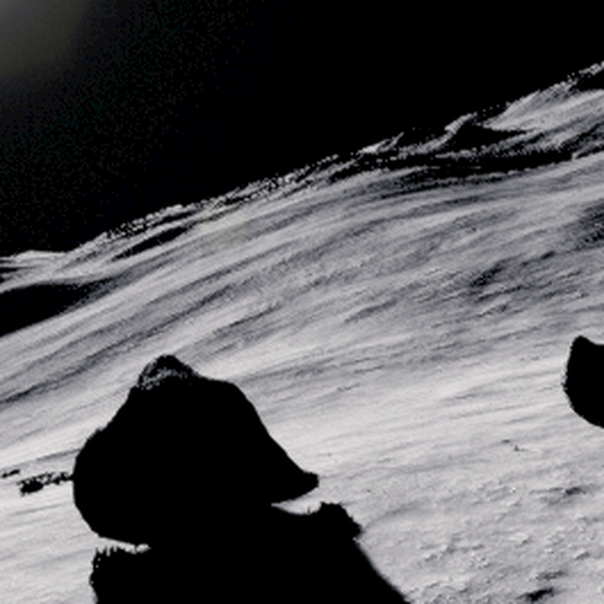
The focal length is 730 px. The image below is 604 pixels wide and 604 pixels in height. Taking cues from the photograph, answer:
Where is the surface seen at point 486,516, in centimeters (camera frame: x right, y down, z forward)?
(217, 254, 845)

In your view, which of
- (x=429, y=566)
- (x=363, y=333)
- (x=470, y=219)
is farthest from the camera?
(x=470, y=219)

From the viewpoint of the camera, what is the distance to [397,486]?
35.0 ft

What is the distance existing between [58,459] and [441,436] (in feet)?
54.4

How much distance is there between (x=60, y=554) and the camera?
415 inches

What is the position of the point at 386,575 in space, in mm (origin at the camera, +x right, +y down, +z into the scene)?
(871, 2826, 7390)

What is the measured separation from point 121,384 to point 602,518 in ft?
169

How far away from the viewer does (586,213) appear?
182 ft

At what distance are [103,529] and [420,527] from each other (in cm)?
424

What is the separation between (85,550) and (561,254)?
4098cm

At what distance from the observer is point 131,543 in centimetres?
955

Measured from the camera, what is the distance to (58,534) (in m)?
11.9

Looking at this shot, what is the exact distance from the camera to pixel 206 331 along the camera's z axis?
211ft

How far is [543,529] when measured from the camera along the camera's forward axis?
7.74m

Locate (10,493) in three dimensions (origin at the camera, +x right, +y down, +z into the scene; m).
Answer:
(-7.85, 5.22, 19.69)

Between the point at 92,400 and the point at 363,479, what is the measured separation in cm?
4630

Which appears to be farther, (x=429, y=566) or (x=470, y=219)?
(x=470, y=219)

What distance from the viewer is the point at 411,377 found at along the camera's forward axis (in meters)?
25.9

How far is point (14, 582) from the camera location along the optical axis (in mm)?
9639

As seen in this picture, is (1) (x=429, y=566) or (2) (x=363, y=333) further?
(2) (x=363, y=333)

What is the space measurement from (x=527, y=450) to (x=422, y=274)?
1645 inches

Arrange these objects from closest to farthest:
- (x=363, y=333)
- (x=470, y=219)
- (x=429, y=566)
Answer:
1. (x=429, y=566)
2. (x=363, y=333)
3. (x=470, y=219)
